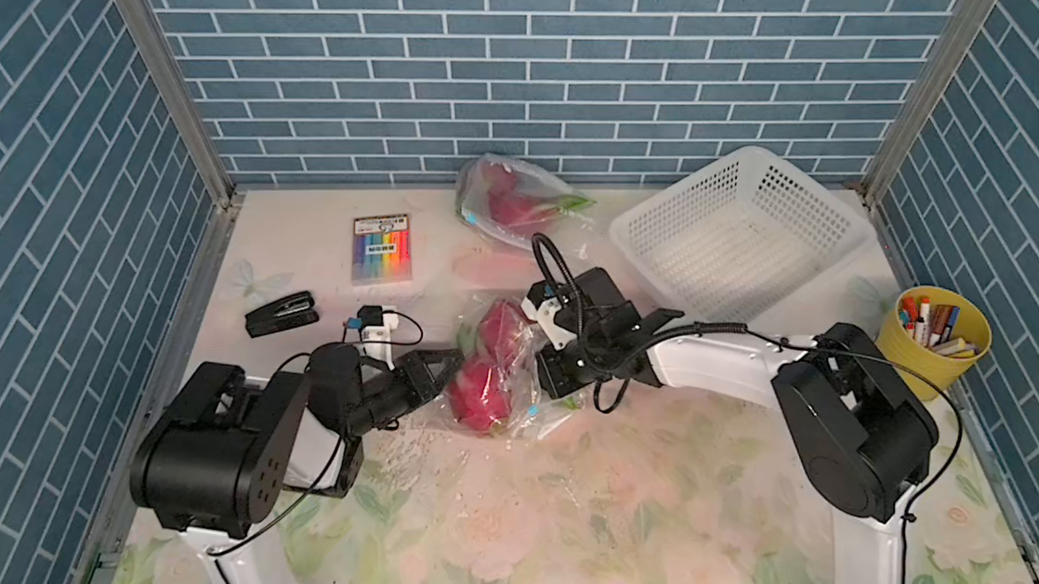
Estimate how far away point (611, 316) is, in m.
0.783
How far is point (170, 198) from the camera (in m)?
1.110
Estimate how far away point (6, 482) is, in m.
0.742
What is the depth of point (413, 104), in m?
1.131
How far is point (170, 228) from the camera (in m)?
1.111
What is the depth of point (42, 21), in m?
0.802
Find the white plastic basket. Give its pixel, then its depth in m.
(742, 232), 1.171 m
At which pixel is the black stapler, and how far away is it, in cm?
(295, 310), 104.3 cm
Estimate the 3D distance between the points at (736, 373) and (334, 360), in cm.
43.8
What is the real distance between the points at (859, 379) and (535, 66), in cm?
69.2
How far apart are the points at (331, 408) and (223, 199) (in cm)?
66.1
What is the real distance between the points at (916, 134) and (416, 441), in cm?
95.4
